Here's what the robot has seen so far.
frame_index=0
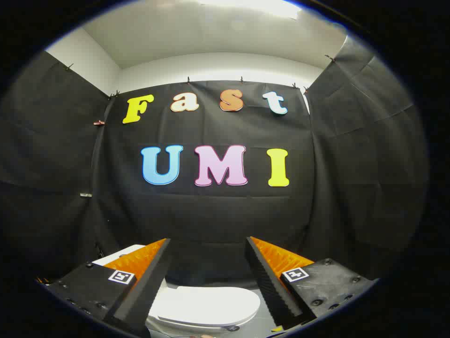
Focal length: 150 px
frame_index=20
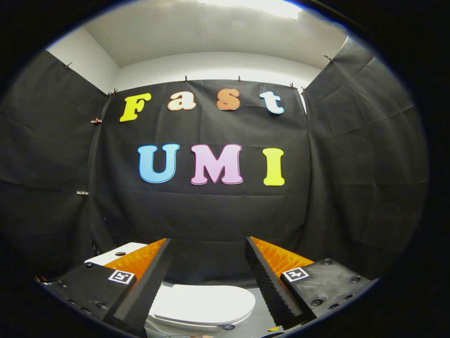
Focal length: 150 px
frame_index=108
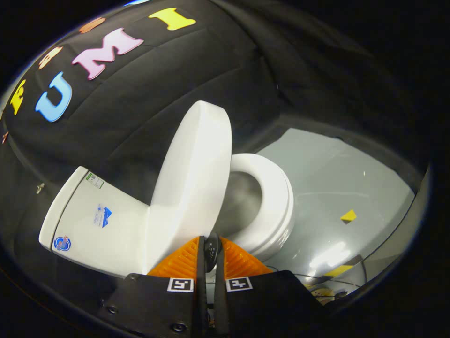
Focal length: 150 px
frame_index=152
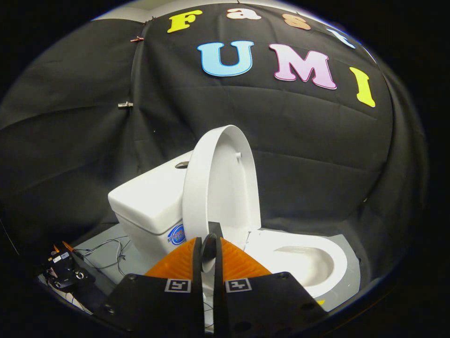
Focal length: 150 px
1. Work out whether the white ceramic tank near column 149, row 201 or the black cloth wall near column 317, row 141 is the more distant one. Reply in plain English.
My answer is the black cloth wall.
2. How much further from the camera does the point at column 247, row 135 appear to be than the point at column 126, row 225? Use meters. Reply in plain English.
Around 0.584 m deeper.
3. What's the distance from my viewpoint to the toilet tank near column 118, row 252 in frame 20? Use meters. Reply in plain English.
Roughly 0.448 m.
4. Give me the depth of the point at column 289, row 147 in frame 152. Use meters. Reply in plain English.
Close to 0.728 m.
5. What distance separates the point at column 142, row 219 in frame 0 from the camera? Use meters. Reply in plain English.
Somewhere near 0.899 m.
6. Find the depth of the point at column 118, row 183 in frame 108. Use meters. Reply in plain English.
Close to 0.793 m.
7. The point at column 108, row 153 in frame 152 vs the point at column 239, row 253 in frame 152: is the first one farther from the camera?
Yes
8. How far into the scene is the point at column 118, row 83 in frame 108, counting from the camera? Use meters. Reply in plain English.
The point at column 118, row 83 in frame 108 sits about 0.486 m away.
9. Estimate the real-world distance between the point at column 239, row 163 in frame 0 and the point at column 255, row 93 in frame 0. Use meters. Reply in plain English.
0.865 m or so.
